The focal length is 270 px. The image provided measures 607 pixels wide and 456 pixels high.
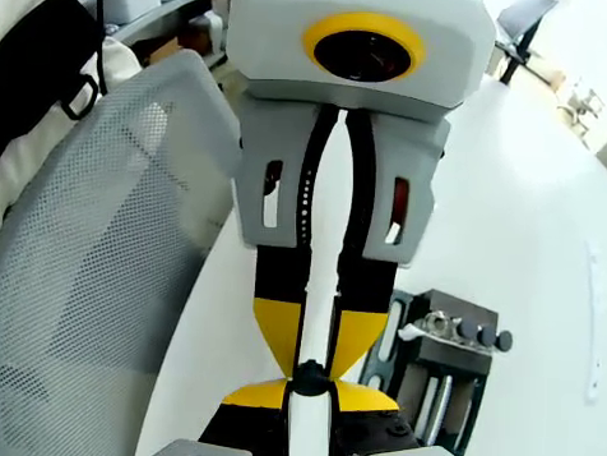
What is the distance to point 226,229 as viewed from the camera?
270 mm

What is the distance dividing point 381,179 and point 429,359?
16.0cm

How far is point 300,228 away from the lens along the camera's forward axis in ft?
0.360

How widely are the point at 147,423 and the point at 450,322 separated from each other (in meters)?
0.290

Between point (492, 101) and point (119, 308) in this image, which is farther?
point (492, 101)

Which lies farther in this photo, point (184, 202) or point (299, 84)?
point (184, 202)

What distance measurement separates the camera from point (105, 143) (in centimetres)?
17.8

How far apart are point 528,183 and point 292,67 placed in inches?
18.73

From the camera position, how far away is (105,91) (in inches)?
6.77

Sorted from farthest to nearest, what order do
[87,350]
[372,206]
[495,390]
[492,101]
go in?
1. [492,101]
2. [495,390]
3. [87,350]
4. [372,206]

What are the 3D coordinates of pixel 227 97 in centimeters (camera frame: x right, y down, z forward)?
(-48.2, -84.5, 155.1)

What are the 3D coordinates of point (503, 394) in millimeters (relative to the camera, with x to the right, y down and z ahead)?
(223, 177, 195)

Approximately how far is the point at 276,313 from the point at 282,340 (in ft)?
0.045

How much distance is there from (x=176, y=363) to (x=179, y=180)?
0.186 meters

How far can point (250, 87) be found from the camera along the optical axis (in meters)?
0.083

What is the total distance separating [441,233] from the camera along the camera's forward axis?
282 millimetres

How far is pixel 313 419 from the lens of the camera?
7.49 inches

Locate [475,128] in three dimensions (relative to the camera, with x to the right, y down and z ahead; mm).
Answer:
(302, -183, 387)

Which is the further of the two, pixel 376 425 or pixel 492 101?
pixel 492 101

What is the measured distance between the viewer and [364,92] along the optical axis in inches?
3.03

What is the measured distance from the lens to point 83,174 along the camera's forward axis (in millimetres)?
166

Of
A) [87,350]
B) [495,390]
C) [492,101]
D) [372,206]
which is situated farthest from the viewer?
[492,101]

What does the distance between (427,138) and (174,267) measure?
26.9 centimetres
